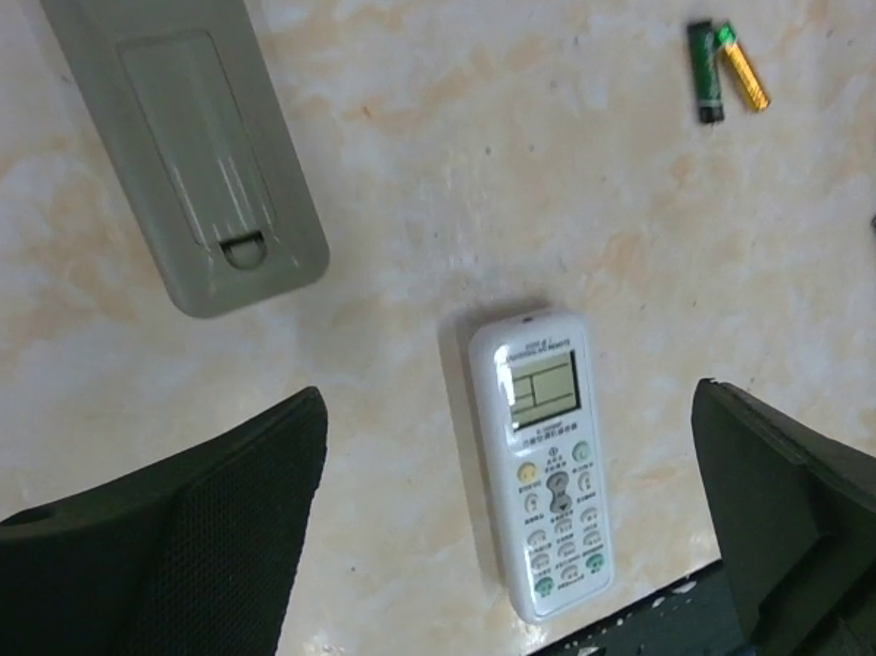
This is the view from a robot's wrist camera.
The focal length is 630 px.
From the image, the width of the white remote control near (527, 349) is estimated at 49 mm.
Judging by eye, the gold-orange battery near (750, 84) is 279 mm from the camera.
Measured point to point, the green-black battery near (702, 43) and the white remote control near (527, 349) are 150 mm apart.
